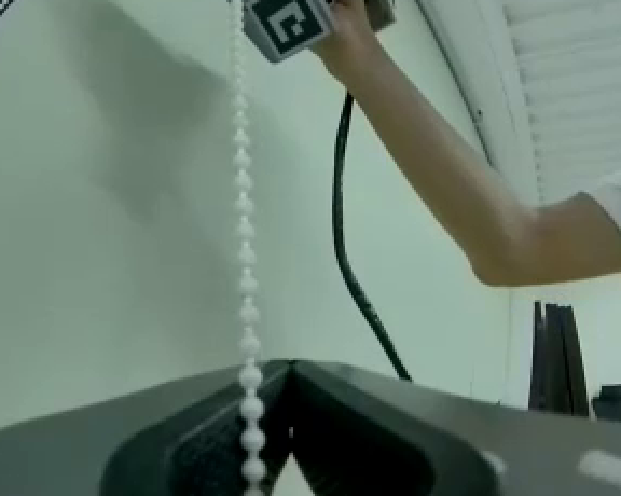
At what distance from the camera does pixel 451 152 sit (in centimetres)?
26.9

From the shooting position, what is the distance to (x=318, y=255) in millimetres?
448

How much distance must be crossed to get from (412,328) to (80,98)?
2.418 feet

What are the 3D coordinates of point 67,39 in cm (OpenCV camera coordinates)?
(-19.9, -16.6, 19.3)

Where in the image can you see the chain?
(246, 221)

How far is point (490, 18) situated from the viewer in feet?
3.657

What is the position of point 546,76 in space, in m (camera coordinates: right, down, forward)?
(1.398, -0.956, 1.508)

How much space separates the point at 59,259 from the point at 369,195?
1.636 feet

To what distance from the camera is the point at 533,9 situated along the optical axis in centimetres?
115.1

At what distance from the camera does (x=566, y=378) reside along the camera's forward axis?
7.004ft

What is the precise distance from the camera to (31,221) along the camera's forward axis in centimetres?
18.5

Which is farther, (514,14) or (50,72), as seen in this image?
(514,14)

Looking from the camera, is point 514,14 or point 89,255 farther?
point 514,14

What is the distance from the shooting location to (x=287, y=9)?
7.71 inches

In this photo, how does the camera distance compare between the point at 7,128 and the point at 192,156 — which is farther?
the point at 192,156

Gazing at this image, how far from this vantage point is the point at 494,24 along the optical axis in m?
1.157

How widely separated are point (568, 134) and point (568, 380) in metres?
1.845

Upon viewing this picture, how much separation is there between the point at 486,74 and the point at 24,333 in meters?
1.781
